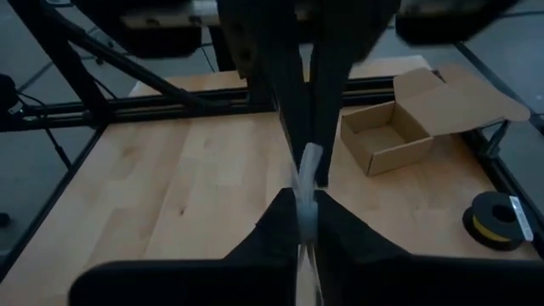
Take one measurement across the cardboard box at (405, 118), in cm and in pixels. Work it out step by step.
Physical span ≈ 25.4 cm
Opposite edges: (345, 142), (491, 86)
Span in the image = √((491 − 345)² + (142 − 86)²) = 156 px
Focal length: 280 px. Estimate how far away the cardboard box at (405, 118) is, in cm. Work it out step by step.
Depth = focal length × physical span ÷ span in the image = 280 × 25.4 ÷ 156 = 45.6 cm
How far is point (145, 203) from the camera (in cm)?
45.7
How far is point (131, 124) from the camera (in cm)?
60.9
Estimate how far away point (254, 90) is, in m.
0.57
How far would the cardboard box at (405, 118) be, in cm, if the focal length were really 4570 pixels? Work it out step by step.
Depth = focal length × physical span ÷ span in the image = 4570 × 25.4 ÷ 156 = 744.1 cm
